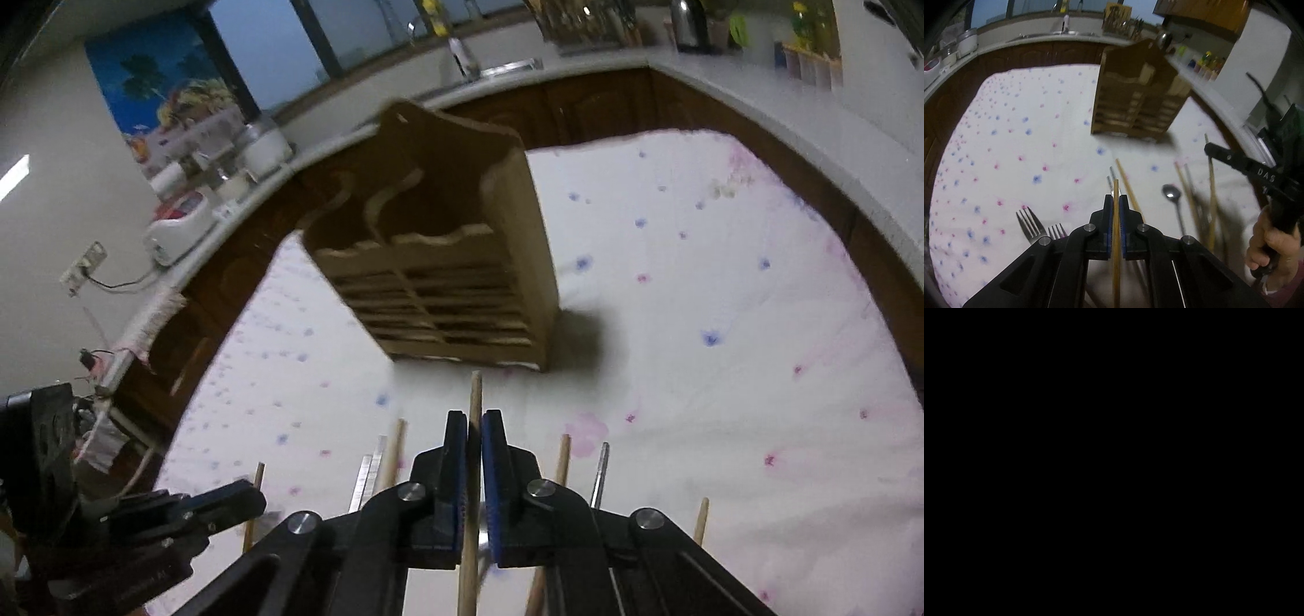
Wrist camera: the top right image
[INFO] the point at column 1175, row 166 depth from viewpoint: 24 centimetres.
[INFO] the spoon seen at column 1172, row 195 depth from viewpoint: 21 centimetres.
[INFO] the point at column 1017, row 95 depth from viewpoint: 27 centimetres.
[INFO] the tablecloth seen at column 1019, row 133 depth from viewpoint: 21 centimetres.
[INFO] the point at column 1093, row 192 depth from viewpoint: 18 centimetres.
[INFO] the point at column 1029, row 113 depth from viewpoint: 24 centimetres.
